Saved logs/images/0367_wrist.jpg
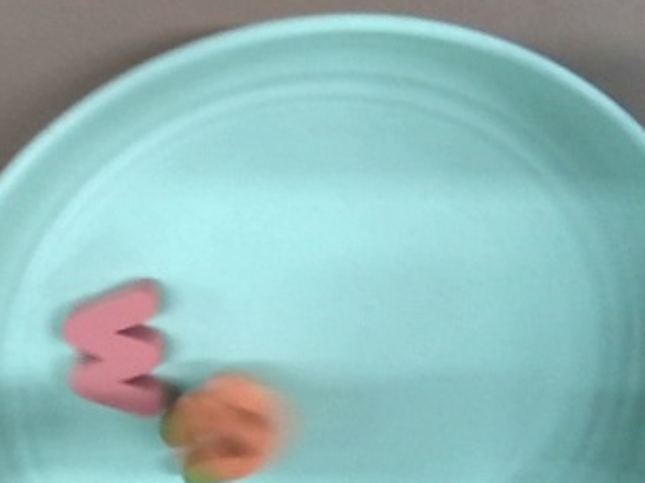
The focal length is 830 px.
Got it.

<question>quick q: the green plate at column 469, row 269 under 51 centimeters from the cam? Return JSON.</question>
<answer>{"estimate": true}</answer>
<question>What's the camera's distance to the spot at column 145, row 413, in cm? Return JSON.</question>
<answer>{"estimate_cm": 21.2}</answer>
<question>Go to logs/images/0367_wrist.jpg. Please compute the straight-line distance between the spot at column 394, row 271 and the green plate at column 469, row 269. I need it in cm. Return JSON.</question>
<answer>{"estimate_cm": 1.9}</answer>
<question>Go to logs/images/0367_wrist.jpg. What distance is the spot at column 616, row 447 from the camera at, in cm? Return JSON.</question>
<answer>{"estimate_cm": 23.1}</answer>
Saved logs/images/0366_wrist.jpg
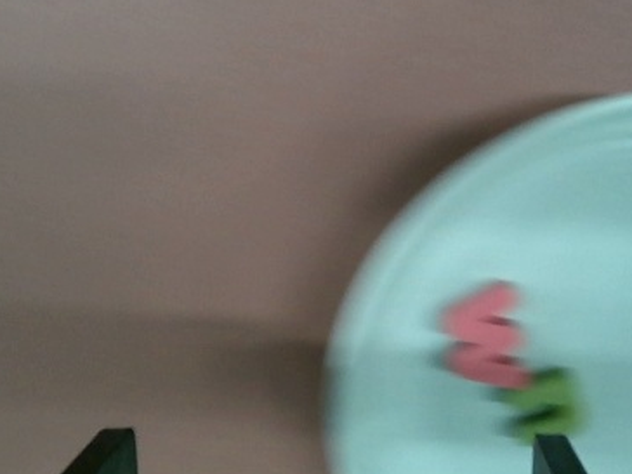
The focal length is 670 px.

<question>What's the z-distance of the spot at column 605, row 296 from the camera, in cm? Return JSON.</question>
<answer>{"estimate_cm": 21.3}</answer>
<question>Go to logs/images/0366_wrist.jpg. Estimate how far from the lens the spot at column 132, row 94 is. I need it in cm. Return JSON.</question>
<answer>{"estimate_cm": 21.4}</answer>
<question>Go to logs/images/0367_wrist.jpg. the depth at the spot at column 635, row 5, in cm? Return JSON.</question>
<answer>{"estimate_cm": 20.7}</answer>
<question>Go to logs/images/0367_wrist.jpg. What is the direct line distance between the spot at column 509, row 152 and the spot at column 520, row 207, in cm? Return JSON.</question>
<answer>{"estimate_cm": 1.6}</answer>
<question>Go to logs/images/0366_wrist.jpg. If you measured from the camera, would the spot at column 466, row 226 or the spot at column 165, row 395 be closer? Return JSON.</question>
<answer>{"estimate": "spot at column 466, row 226"}</answer>
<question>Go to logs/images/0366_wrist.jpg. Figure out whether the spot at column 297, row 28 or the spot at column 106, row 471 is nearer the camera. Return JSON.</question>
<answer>{"estimate": "spot at column 106, row 471"}</answer>
